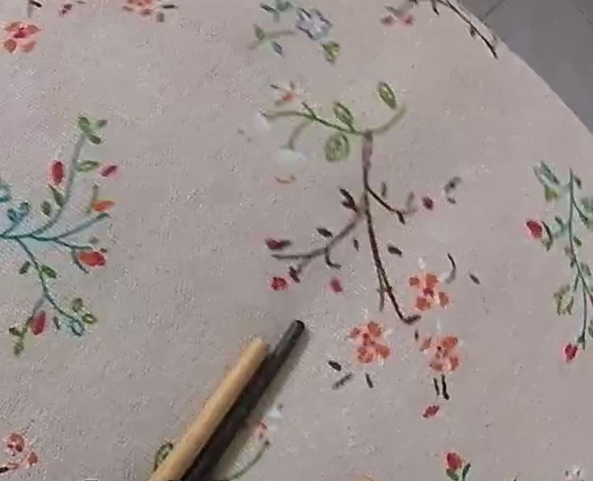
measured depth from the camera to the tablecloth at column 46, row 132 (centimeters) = 12.7
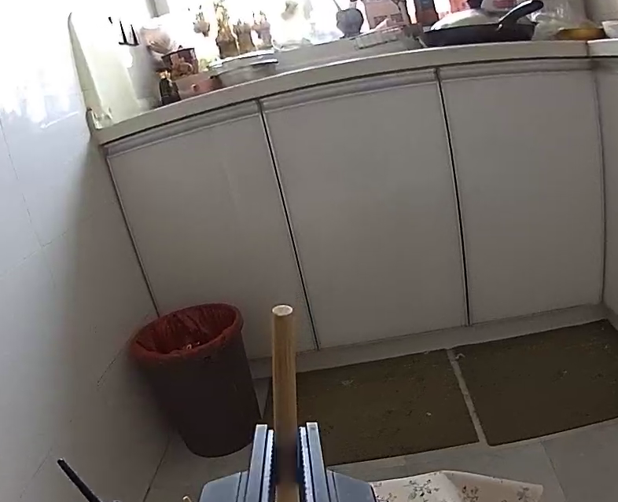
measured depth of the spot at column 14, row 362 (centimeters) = 67.0
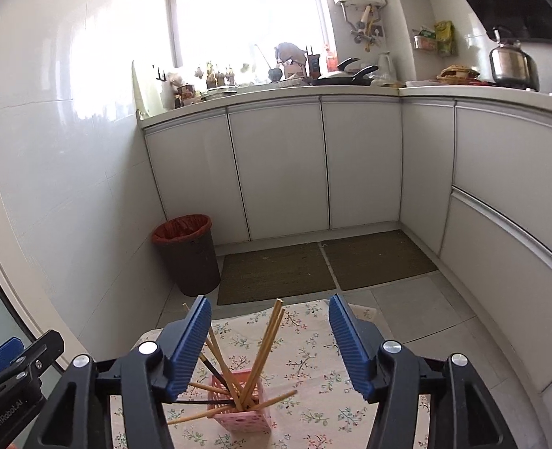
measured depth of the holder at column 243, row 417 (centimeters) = 24.8
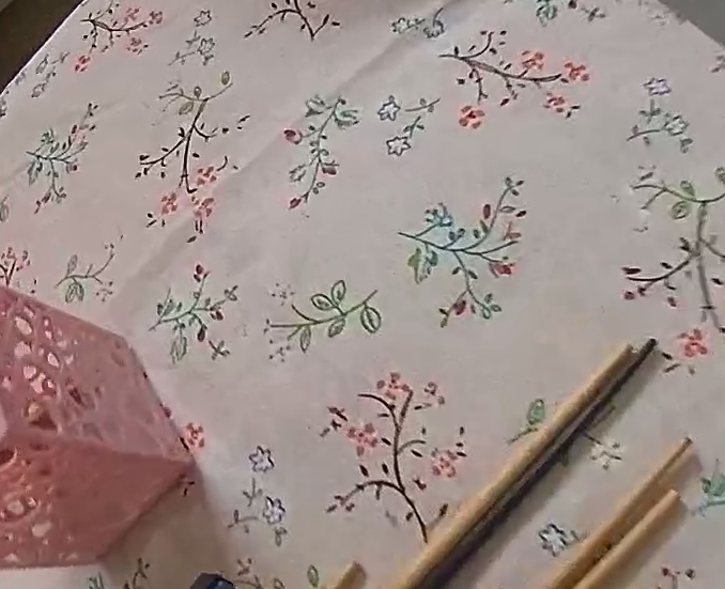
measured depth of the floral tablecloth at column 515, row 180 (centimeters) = 23.3
